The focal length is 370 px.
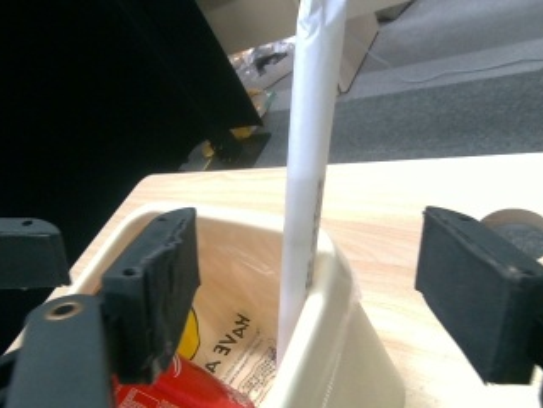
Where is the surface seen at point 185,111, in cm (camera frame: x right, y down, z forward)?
(-41.4, -44.8, 179.0)

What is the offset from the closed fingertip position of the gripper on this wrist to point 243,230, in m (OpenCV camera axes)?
(-0.024, 0.007, 0.081)

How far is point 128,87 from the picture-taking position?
155.9 centimetres

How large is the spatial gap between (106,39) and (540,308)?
5.638ft

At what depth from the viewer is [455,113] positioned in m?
1.31

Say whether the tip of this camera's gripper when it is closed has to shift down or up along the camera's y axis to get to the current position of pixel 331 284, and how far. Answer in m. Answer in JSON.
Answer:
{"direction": "down", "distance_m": 0.024}

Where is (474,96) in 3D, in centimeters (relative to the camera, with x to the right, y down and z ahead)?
(73.7, -39.1, 132.6)

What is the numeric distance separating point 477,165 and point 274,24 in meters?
2.02

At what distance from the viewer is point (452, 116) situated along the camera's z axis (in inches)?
51.57

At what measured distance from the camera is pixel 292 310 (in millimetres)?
133

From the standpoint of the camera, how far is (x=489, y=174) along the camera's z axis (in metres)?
0.31

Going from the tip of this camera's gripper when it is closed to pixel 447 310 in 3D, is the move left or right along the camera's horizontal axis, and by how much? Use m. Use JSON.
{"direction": "right", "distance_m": 0.029}

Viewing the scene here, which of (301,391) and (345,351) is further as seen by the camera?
(345,351)

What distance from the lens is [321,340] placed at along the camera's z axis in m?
0.13

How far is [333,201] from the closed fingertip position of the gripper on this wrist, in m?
0.27

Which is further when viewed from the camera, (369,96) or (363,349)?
(369,96)

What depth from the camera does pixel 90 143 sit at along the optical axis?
1443mm

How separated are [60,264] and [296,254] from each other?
0.08 metres

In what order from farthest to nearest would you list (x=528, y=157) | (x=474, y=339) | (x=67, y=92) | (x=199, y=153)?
1. (x=199, y=153)
2. (x=67, y=92)
3. (x=528, y=157)
4. (x=474, y=339)

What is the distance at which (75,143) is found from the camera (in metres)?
1.40

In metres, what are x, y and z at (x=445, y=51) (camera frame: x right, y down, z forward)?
(0.761, -0.664, 1.597)

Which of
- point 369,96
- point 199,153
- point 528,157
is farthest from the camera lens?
point 199,153

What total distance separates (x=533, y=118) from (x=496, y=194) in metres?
1.08

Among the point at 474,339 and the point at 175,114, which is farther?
the point at 175,114

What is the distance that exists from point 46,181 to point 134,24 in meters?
0.70

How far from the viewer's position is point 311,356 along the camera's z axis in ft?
0.42

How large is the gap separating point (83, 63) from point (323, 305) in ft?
5.18
